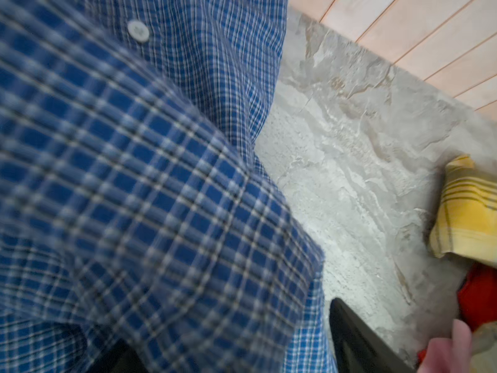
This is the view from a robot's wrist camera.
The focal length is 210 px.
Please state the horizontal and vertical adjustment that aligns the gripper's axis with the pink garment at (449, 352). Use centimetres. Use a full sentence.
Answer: To point right at the pink garment at (449, 352), I need to shift 21.9 centimetres to the right and 15.8 centimetres down.
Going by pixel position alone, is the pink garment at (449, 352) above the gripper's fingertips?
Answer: No.
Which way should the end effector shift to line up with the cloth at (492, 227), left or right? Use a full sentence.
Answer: Horizontally, the cloth at (492, 227) is offset from the gripper to the right.
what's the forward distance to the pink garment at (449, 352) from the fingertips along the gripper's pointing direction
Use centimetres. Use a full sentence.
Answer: The fingertips would draw even with the pink garment at (449, 352) after a forward move of 6.4 centimetres.
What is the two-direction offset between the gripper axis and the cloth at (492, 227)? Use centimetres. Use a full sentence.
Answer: The alignment correction needed for the cloth at (492, 227) in the gripper's frame is 28.2 centimetres to the right and 5.3 centimetres down.
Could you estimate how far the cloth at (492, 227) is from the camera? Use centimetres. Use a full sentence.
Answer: From the look of it, the cloth at (492, 227) is 23.9 centimetres from the camera.
